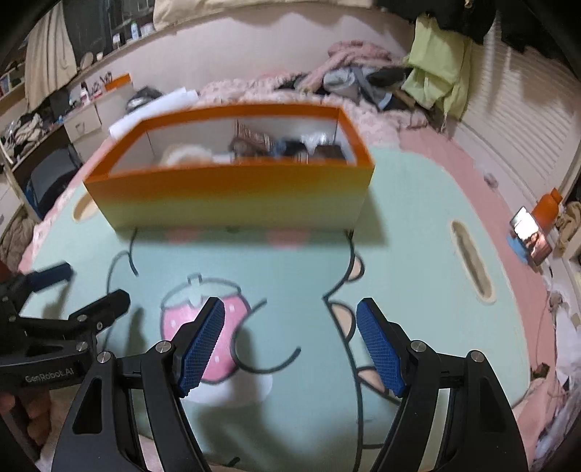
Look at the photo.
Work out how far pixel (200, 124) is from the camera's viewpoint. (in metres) About 0.211m.
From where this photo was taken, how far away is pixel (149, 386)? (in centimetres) About 4.9cm.
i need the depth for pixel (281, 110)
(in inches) About 8.0in.
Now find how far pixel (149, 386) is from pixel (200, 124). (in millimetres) About 248mm.
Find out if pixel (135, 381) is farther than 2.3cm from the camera Yes.
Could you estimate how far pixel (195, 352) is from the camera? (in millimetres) About 73mm.
